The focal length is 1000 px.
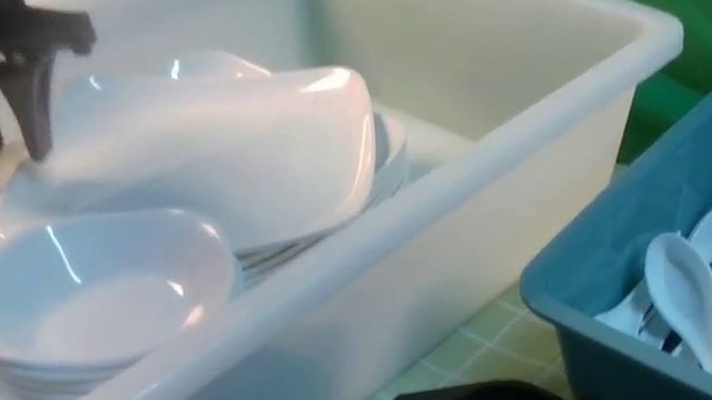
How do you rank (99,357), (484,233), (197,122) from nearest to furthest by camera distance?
(99,357)
(484,233)
(197,122)

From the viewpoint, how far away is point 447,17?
0.809 meters

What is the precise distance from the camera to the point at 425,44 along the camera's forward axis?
0.839m

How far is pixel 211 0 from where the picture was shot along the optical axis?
2.807 feet

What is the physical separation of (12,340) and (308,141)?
0.293 meters

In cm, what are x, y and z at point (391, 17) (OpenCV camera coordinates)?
(3.0, -15.3, 85.6)

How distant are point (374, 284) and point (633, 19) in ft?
0.928

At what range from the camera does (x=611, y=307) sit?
0.633 meters

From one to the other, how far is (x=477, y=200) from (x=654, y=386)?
0.504 ft

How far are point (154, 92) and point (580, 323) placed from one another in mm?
399

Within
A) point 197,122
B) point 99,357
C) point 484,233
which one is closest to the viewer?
point 99,357

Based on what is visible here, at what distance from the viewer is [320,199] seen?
2.190ft

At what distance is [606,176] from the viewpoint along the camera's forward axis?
718 millimetres

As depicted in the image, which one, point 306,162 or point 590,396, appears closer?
point 590,396

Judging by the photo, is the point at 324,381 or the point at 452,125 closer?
the point at 324,381

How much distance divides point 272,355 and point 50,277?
0.124 m

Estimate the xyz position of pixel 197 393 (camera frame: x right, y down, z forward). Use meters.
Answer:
(-0.075, 0.093, 0.480)

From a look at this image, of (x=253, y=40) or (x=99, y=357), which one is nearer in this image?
(x=99, y=357)

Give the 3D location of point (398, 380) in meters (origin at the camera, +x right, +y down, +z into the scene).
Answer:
(0.026, 0.114, 0.623)

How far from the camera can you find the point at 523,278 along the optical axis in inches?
22.12

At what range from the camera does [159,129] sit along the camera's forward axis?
0.760 meters

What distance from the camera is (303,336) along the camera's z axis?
522 mm

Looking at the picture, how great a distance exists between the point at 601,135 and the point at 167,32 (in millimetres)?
365
